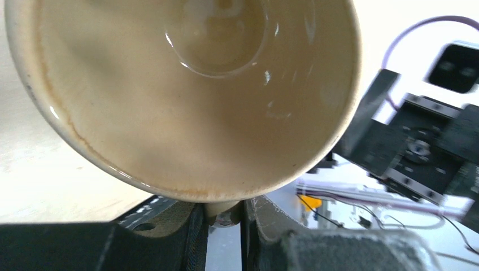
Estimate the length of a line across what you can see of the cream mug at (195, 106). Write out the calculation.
Physical size ≈ 9.7 cm
Opposite edges: (36, 106), (356, 106)
Apparent size = 356 - 36 = 320 px
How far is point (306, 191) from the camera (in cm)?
88.9
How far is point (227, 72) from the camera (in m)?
0.127
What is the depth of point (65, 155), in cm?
19.5
